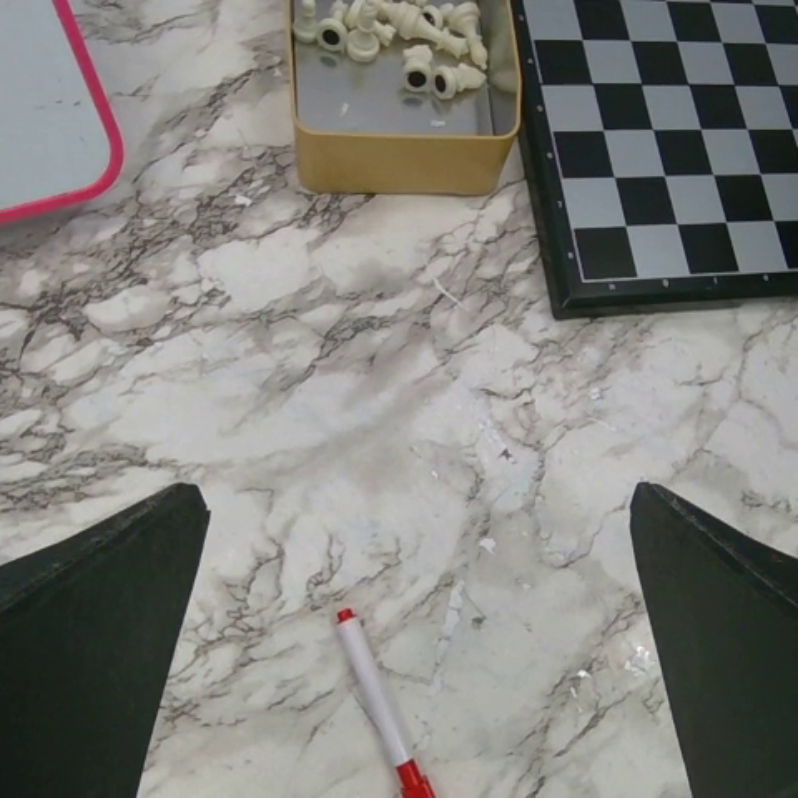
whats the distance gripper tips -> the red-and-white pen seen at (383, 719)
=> Distance from the claw tips to the red-and-white pen seen at (383, 719) is estimated at 21.0 cm.
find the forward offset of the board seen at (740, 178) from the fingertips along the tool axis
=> Along the tool axis, the board seen at (740, 178) sits beyond the tool tip by 29.7 cm.
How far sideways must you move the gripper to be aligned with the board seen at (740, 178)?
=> With respect to the gripper tips, the lateral displacement of the board seen at (740, 178) is 18.3 cm right.
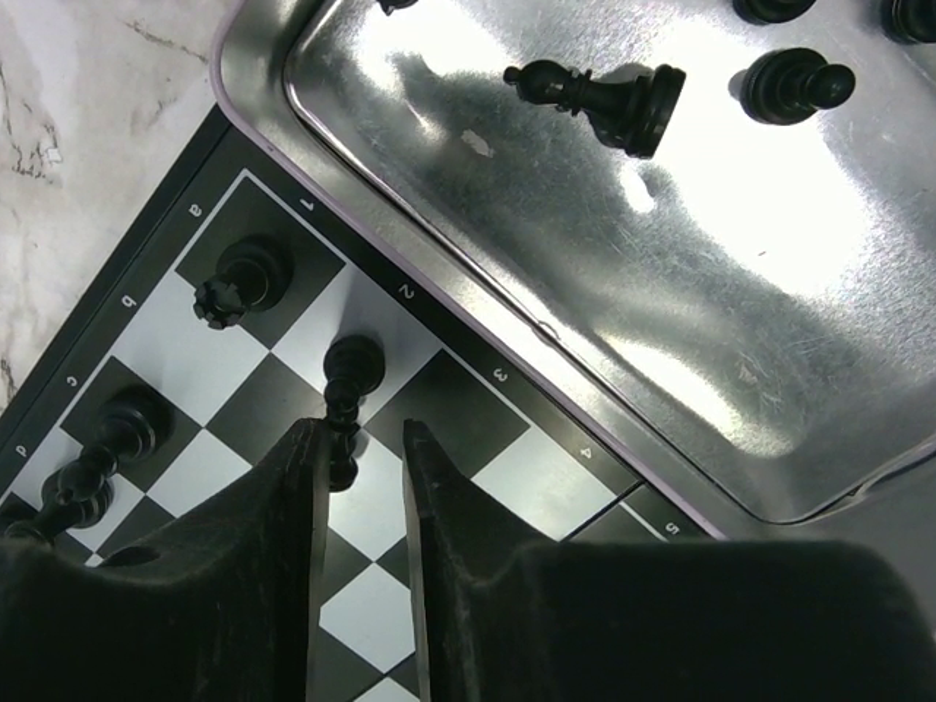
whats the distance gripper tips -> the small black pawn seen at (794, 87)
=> Distance from the claw tips to the small black pawn seen at (794, 87) is estimated at 11.9 cm.
